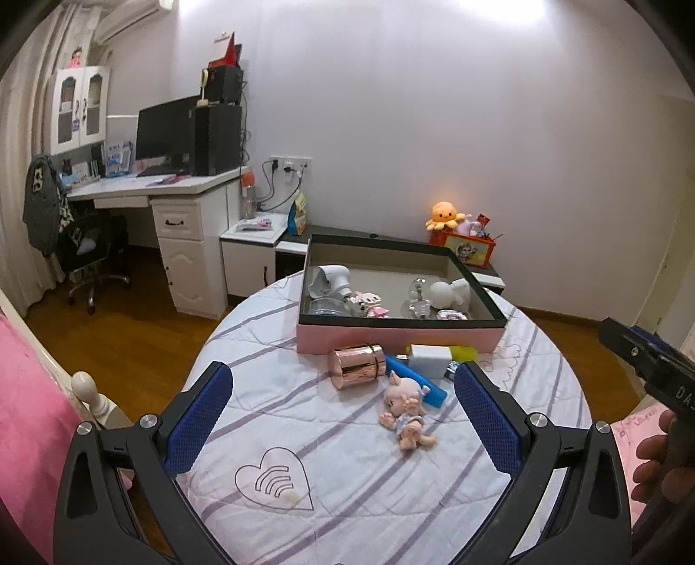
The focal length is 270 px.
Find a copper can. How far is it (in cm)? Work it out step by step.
Location: (359, 367)
Edge pixels: (352, 347), (361, 385)
Span in the image = sqrt((361 - 352)^2 + (385 - 347)^2) = 39 px
Real span ≈ 4.1 cm
Distance = focal length * real span / span in the image = 270 * 4.1 / 39 = 28.4 cm
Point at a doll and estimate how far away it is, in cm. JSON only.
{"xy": [408, 413], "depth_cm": 23.0}
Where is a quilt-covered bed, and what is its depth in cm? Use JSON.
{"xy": [348, 478], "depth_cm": 18.7}
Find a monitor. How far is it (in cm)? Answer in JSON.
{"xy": [170, 131], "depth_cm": 113.4}
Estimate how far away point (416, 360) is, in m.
0.286
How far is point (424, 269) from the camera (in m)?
0.521
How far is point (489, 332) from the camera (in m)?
0.319
